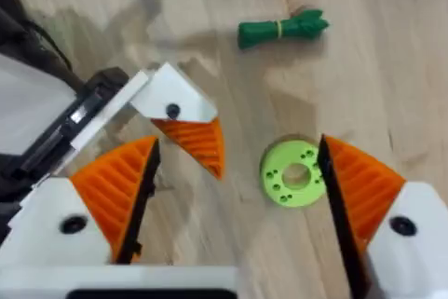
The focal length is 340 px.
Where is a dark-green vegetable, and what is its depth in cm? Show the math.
Position in the image: (283, 29)
Endpoints: (237, 35), (327, 22)
Apparent size = sqrt((327 - 237)**2 + (35 - 22)**2) = 91 px
True size ~ 10.7 cm
Depth = focal length * true size / apparent size = 340 * 10.7 / 91 = 40.0 cm
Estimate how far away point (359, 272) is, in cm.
11.3
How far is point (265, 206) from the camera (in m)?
0.482
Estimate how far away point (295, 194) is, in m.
0.460
